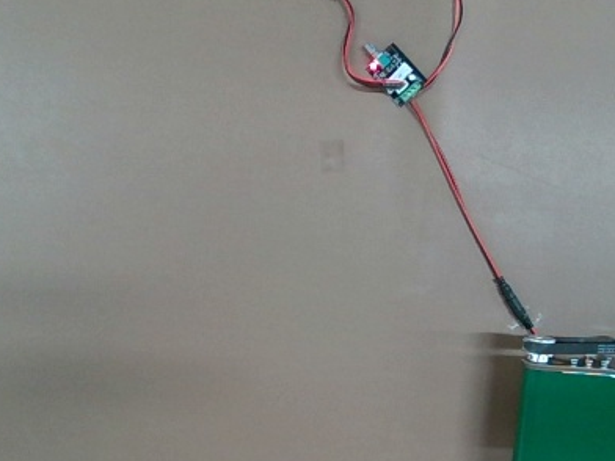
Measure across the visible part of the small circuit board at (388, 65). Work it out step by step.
Real span ≈ 6.3 cm
Edge pixels: (370, 44), (414, 95)
Span in the image = √((414 - 370)² + (95 - 44)²) = 67 px
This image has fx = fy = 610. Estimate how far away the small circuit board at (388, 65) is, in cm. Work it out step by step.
Depth = focal length × real span / span in the image = 610 × 6.3 / 67 = 57.4 cm
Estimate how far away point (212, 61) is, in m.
0.567
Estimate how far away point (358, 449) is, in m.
0.612
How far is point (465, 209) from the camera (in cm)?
58.8
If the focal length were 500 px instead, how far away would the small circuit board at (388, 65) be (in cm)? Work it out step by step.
Depth = focal length × real span / span in the image = 500 × 6.3 / 67 = 47.0 cm
